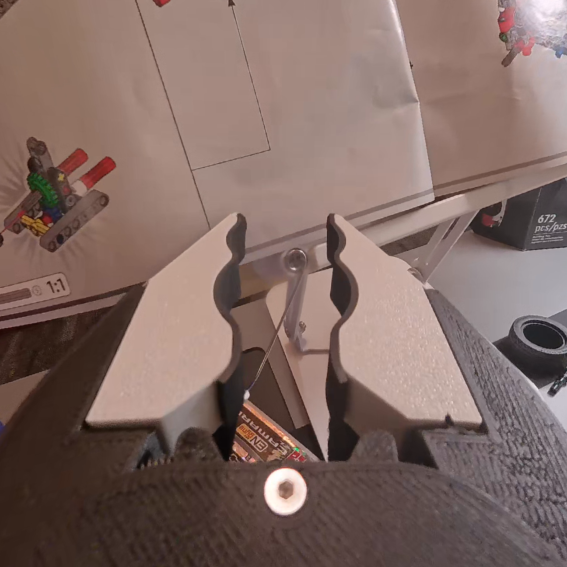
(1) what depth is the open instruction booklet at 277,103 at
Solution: Looks like 5.7 inches.
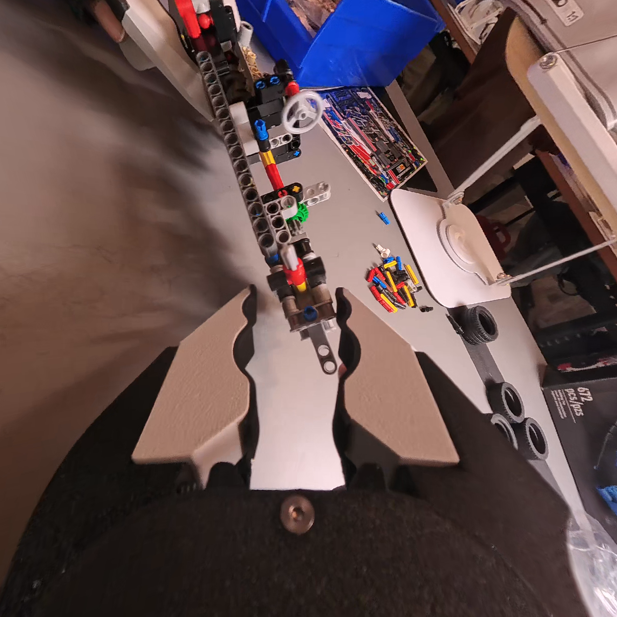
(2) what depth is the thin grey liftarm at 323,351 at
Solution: Looks like 5.5 inches.
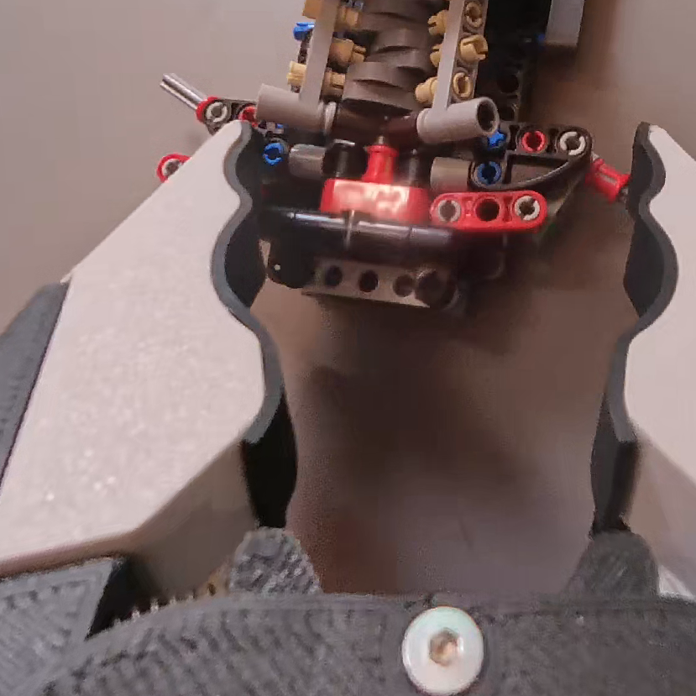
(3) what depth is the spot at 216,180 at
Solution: Looks like 4.4 inches.
